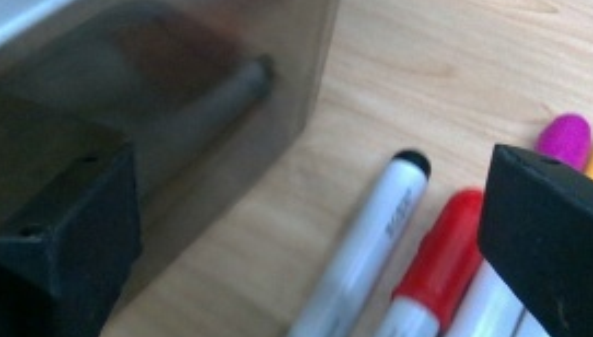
(1) In this photo, does the spot at x=316, y=246 lie less than 0.08 meters from the point the shot was taken from? (yes/no)
Solution: No.
(2) Is distance camera to the spot at x=246, y=294 smaller than 0.2 meters? (yes/no)
Solution: Yes.
(3) How far does the spot at x=373, y=132 lie from the point of view of this shot? A rough figure will do.
Solution: Around 0.19 meters.
(4) Where along the depth axis is the spot at x=296, y=75, counting from the camera? A rough figure will do.
Solution: Around 0.16 meters.
(5) Would you say the spot at x=526, y=224 or the spot at x=270, y=276 is farther from the camera?
Solution: The spot at x=270, y=276.
(6) In this picture, how far from the camera is the spot at x=530, y=228? A rough figure will do.
Solution: Around 0.09 meters.
